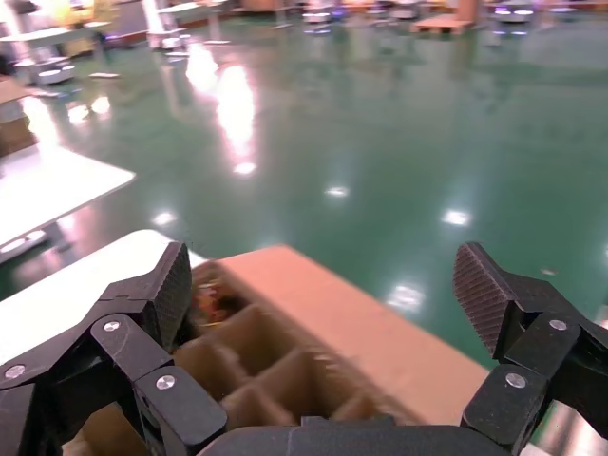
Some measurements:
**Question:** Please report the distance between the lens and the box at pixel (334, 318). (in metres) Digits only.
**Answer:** 0.512

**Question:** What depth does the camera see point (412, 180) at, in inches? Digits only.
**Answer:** 100.5

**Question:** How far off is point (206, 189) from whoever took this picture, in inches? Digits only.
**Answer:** 102.9

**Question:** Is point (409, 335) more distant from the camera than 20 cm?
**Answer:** Yes

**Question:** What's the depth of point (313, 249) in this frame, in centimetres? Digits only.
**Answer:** 206.8

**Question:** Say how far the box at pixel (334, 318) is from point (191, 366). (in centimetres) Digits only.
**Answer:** 18.1

